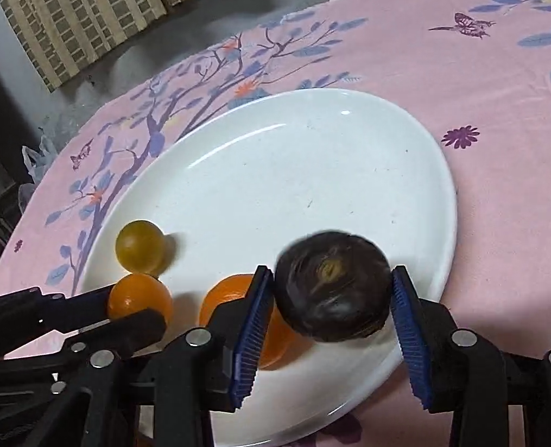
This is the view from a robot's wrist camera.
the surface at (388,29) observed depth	33.1 centimeters
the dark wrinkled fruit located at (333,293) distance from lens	10.7 centimeters
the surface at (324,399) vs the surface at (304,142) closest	the surface at (324,399)
